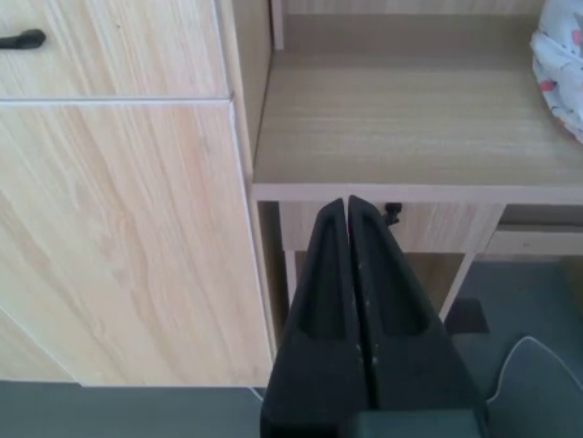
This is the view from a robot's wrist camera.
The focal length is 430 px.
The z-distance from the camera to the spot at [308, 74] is 620 mm.
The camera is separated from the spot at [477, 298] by 1078 mm.
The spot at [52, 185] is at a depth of 484 mm.
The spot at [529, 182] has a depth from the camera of 472 mm.
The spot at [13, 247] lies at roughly 567 mm from the camera.
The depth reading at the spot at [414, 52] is 657 mm.
